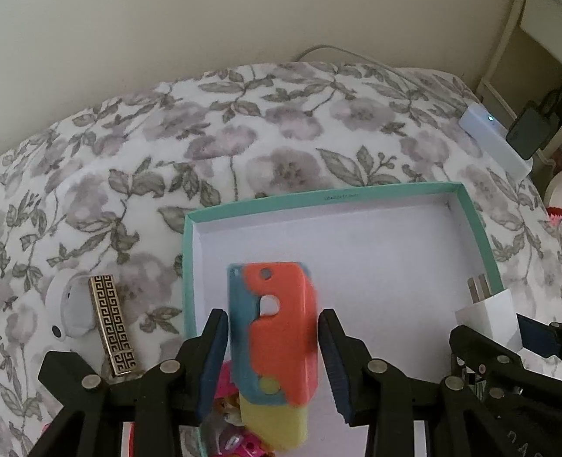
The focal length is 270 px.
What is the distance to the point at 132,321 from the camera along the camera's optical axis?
0.17 metres

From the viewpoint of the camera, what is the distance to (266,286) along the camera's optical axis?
0.11 metres

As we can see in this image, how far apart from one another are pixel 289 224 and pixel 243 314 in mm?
108

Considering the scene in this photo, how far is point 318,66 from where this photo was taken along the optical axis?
0.32 meters

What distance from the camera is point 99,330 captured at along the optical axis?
0.15 meters

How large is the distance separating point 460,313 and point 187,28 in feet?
1.42

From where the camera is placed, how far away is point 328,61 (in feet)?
1.14

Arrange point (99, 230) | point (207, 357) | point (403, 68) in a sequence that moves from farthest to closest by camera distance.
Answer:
point (403, 68), point (99, 230), point (207, 357)

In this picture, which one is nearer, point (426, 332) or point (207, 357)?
point (207, 357)

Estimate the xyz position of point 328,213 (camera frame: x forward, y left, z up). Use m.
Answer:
(0.207, -0.037, 0.012)

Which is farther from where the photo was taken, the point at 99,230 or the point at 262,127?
the point at 262,127

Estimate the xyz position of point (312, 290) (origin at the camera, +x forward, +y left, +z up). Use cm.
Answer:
(11.3, -1.4, -2.7)

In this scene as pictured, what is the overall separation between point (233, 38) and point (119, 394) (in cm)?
41.1

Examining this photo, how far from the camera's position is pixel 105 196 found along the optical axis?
0.23 metres

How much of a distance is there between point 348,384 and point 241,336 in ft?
0.17

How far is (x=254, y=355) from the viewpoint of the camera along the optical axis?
0.330ft

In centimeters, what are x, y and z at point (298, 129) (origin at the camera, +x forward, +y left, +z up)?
(25.9, -1.9, 10.0)

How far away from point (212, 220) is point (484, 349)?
0.19m

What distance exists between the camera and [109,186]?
0.761 ft

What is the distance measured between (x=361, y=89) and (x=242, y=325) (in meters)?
0.31

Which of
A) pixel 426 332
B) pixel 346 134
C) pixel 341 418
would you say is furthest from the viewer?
pixel 346 134

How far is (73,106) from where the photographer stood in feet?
1.04

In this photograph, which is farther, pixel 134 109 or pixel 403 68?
pixel 403 68
